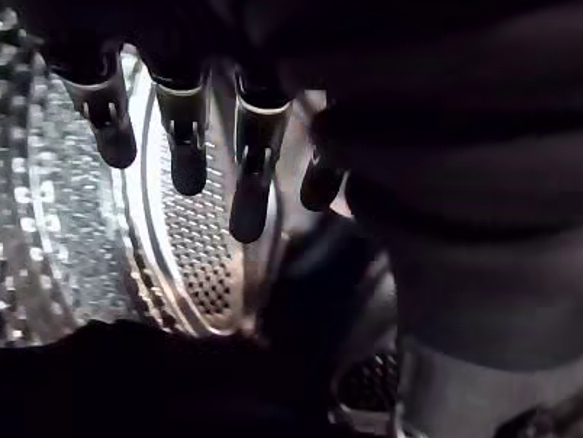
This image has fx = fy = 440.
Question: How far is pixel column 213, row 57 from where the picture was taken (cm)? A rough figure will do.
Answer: 11 centimeters

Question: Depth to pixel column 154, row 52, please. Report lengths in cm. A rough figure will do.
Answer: 10 centimeters

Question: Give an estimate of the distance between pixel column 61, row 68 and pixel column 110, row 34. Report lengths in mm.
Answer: 34 millimeters

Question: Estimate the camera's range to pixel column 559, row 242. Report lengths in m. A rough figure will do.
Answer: 0.07 meters

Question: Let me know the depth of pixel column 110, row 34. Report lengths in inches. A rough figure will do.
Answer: 4 inches

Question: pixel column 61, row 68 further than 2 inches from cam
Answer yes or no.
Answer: Yes

